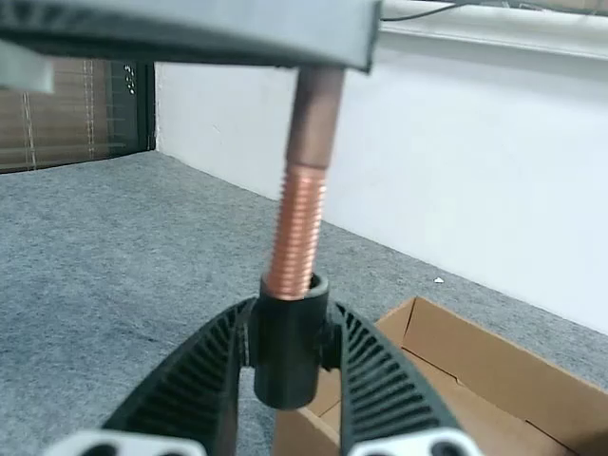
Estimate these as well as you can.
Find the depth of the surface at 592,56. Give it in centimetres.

~34.8 cm

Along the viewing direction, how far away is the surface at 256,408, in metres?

~0.281 m

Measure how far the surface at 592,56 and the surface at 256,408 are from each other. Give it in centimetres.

~37.4 cm

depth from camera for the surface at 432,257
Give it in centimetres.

~50.2 cm

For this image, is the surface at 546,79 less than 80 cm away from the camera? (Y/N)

Y

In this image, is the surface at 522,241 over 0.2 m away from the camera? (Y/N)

Y

